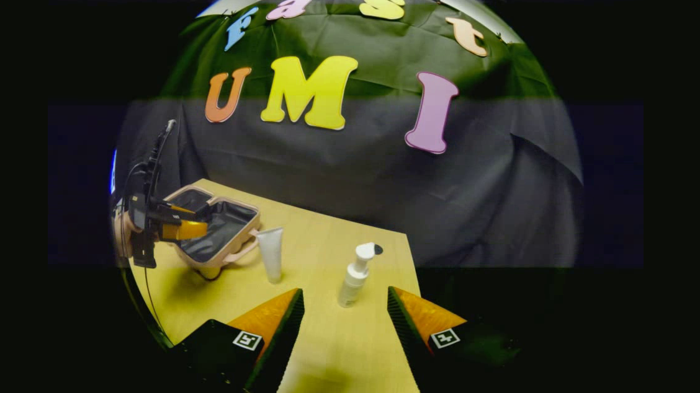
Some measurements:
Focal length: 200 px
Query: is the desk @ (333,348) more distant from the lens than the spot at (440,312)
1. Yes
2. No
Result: 1. Yes
